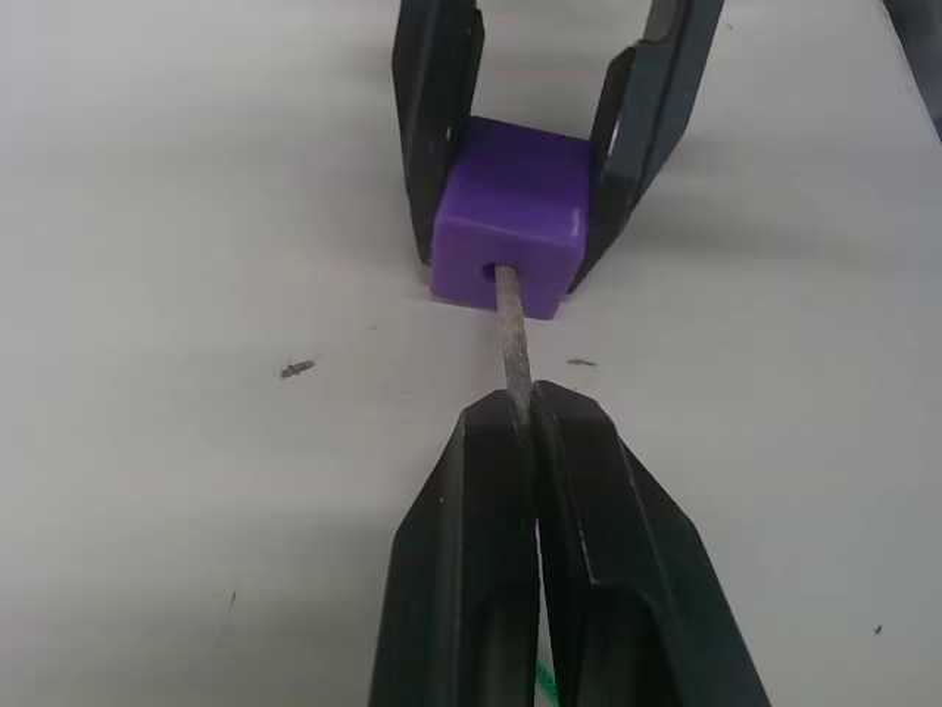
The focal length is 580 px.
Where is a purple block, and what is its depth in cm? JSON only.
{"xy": [511, 240], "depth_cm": 11.1}
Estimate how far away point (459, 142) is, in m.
0.119
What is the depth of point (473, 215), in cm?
11.1
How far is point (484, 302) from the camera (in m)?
0.130
